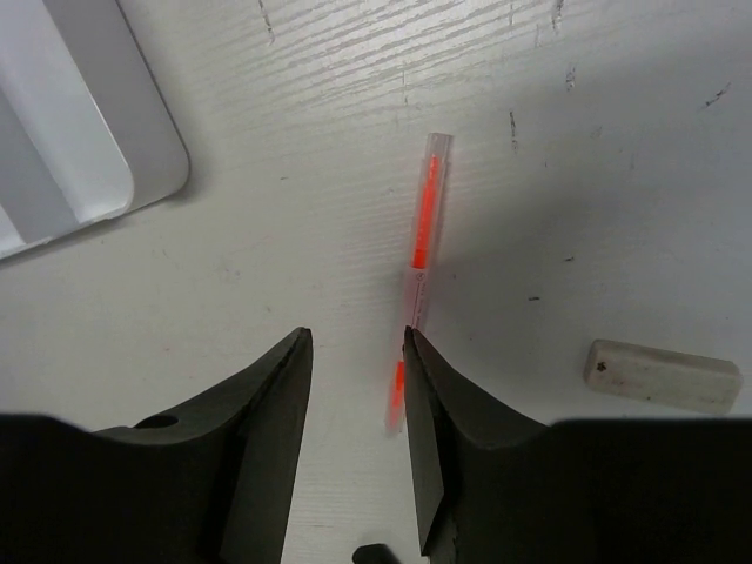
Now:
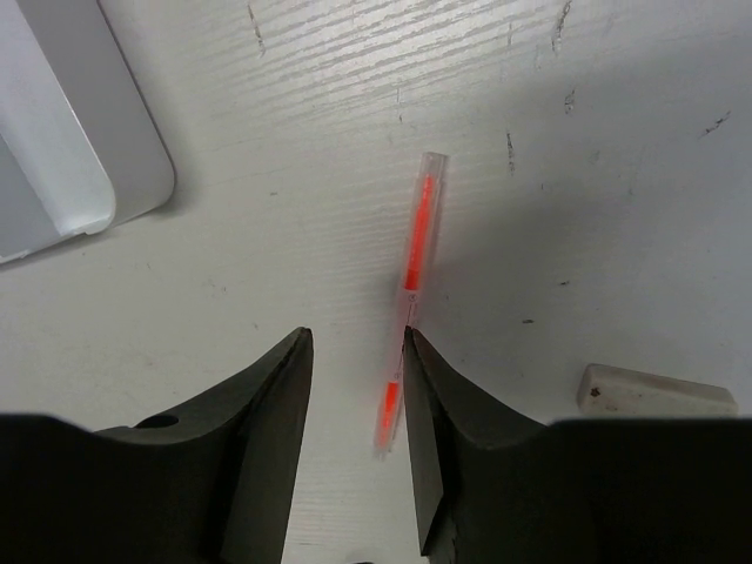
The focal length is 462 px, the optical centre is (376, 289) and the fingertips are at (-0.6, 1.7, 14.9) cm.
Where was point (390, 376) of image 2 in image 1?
[399, 357]
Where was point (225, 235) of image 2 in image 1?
[237, 220]
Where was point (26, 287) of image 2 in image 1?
[48, 275]
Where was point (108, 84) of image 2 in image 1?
[126, 75]
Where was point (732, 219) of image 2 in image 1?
[734, 191]
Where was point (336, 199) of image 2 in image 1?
[345, 181]
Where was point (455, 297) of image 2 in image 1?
[462, 276]
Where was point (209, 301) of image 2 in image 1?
[223, 286]
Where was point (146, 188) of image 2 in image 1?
[161, 176]
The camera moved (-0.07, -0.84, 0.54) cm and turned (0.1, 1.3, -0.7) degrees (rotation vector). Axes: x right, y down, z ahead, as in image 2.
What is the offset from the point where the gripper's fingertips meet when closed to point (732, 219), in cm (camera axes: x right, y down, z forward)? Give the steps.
Match in image 1: (734, 191)
Lens distortion: small
With the camera's turn undone = (734, 191) rotated by (-0.1, -1.3, 0.7) degrees = (719, 198)
Disparity in y = 198 - 219 = -21 px
Pixels from centre = 198 - 289 = -91 px
Depth = (focal length × move down - pixels from centre × move ahead) / disparity = (462 × (-0.84) - (-91) × 0.54) / (-21) = (-388.08 - (-49.14)) / (-21) = -338.94 / (-21) = 16.1 cm
Right of the camera ≈ 12.6 cm
Down from the camera ≈ -2.5 cm
Offset = (right, down, depth) - fingertips = (12.6, -2.5, 16.1) - (-0.6, 1.7, 14.9) = (13.2, -4.2, 1.2) cm
Would the fingertips close on that exact spot? no
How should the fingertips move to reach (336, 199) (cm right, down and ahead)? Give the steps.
Match in image 1: (345, 181)
Lens distortion: small
With the camera's turn undone = (345, 181) rotated by (-0.1, -1.3, 0.7) degrees = (336, 181)
Disparity in y = 181 - 199 = -18 px
Pixels from centre = 181 - 289 = -108 px
Depth = (focal length × move down - pixels from centre × move ahead) / disparity = (462 × (-0.84) - (-108) × 0.54) / (-18) = (-388.08 - (-58.32)) / (-18) = -329.76 / (-18) = 18.3 cm
Right of the camera = (x - centre x) × depth / focal length = (336 - 376) × 18.3 / 462 = -1.6 cm
Down from the camera = (y - centre y) × depth / focal length = (199 - 289) × 18.3 / 462 = -3.6 cm
Offset = (right, down, depth) - fingertips = (-1.6, -3.6, 18.3) - (-0.6, 1.7, 14.9) = (-1.0, -5.3, 3.4) cm
Would the fingertips close on that exact spot? no
